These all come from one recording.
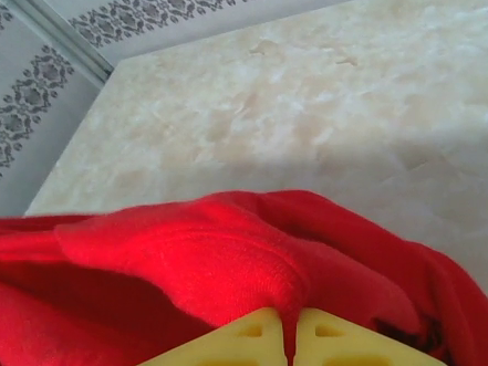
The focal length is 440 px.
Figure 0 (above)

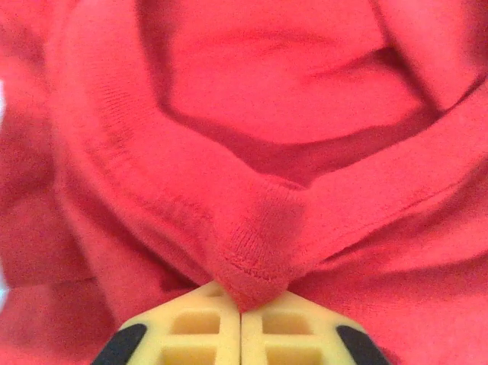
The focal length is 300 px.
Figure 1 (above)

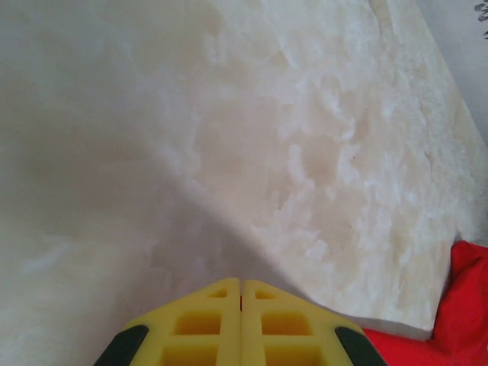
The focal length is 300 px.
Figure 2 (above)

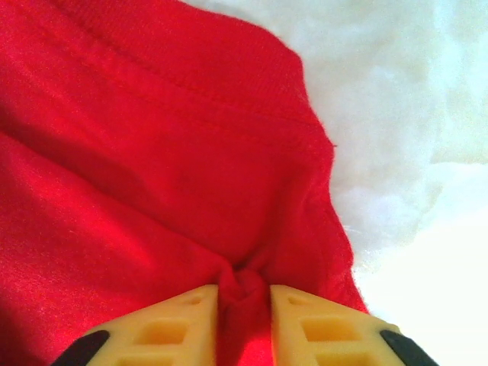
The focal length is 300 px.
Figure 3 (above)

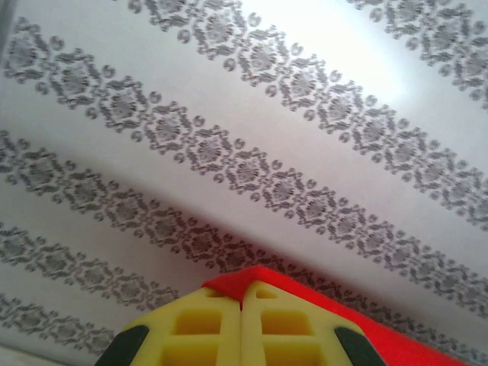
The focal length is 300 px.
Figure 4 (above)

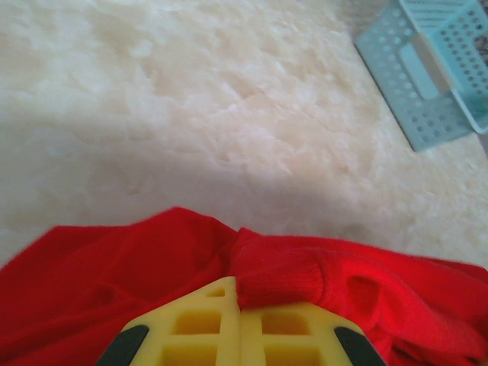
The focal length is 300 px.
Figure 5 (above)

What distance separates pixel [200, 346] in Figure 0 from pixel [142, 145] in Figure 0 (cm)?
57.8 cm

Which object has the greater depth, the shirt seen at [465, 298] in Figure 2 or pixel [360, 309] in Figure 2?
the shirt seen at [465, 298] in Figure 2

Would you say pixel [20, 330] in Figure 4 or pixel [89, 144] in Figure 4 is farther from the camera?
pixel [20, 330] in Figure 4

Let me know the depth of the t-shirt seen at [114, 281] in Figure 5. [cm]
16.5 cm

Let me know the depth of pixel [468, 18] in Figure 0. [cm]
41.5 cm

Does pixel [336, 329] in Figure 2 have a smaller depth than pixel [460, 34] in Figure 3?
yes

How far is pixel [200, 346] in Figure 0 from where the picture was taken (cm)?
7.5 cm

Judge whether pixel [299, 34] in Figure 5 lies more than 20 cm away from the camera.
yes

